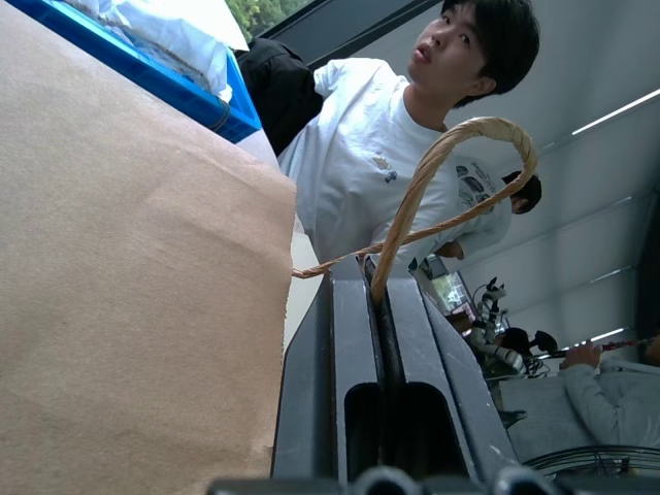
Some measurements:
How far is the spot at pixel x=78, y=312 from where the picture was taken, in cm? -> ~12.8 centimeters
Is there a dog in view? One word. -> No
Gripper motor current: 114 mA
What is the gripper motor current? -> The gripper motor current is 114 mA.
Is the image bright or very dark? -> Fairly bright, slightly soft
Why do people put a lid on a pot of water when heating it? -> A lid traps heat so the water boils faster.
Which of the spot at pixel x=373, y=393 and the white shirt near x=381, y=155 is at the greater distance from the camera? -> the white shirt near x=381, y=155
What's the camera's distance to the spot at pixel x=403, y=106, in cm? -> ~85.8 centimeters
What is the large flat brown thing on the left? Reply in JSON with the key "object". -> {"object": "paper bag"}
